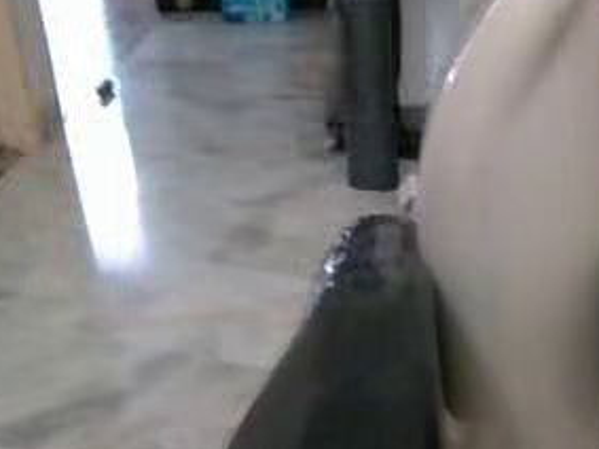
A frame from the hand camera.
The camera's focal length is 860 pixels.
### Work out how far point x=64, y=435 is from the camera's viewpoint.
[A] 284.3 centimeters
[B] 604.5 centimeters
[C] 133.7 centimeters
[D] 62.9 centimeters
[C]

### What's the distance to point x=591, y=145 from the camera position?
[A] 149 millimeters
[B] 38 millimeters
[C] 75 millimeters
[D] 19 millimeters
[C]

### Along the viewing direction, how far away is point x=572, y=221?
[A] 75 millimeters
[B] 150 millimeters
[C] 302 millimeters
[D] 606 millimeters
[A]

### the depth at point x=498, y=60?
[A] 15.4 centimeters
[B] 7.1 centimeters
[B]

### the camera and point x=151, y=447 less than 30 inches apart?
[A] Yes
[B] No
[B]

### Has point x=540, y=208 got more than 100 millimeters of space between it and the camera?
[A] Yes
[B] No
[B]

